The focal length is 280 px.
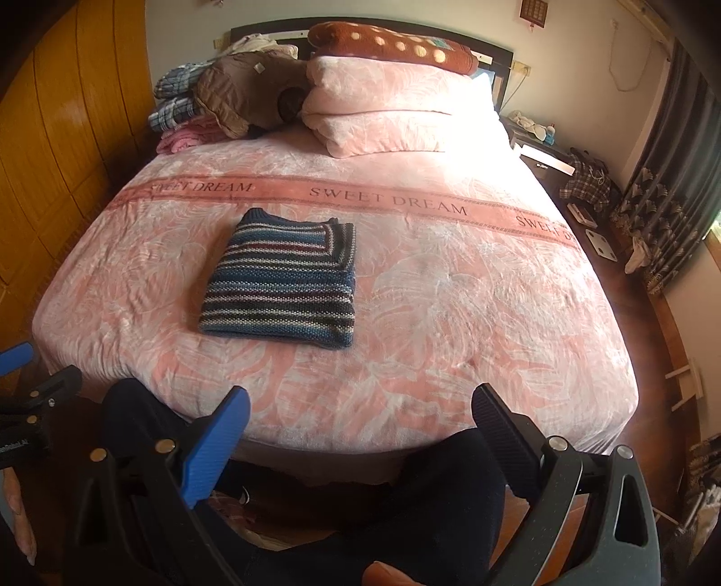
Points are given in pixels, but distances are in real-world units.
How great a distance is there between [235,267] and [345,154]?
0.573m

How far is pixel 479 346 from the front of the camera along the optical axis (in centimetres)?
44.8

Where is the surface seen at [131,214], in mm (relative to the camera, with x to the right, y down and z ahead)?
(-697, -282, 593)

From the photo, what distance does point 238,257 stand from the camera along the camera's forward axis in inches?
17.21

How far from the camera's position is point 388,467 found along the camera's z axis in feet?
1.478

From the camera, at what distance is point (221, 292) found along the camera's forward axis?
409mm

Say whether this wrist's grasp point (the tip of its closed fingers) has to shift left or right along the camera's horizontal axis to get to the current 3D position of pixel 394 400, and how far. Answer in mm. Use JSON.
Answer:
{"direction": "right", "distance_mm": 48}

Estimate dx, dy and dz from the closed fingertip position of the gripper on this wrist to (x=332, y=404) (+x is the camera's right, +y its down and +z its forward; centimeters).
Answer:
(-4.0, 9.9, 23.9)

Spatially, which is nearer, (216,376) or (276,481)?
(216,376)

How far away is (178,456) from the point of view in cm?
6.4

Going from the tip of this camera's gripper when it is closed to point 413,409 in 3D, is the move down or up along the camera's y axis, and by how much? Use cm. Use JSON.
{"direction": "down", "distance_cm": 10.8}

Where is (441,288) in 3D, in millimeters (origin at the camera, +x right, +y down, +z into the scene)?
(155, -35, 515)

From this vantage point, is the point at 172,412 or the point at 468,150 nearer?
the point at 172,412

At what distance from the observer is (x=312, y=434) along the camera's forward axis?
13.89 inches

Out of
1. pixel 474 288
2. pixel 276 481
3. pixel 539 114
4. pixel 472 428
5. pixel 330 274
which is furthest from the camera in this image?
pixel 539 114

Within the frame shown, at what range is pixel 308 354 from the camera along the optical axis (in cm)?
42.1

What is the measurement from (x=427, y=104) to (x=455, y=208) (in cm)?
42.0

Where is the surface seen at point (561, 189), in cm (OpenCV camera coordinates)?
(153.1, -89.8, 155.9)

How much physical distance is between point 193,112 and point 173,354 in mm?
992

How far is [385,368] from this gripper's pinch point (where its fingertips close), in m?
0.292

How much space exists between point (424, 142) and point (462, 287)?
612 mm

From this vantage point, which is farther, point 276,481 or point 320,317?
point 276,481

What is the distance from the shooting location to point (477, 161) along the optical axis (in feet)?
2.953

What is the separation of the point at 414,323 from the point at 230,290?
1.018ft

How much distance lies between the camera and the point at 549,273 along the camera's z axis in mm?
585

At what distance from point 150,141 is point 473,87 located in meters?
2.052

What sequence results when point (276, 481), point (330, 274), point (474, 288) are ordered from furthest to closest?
point (276, 481) → point (474, 288) → point (330, 274)
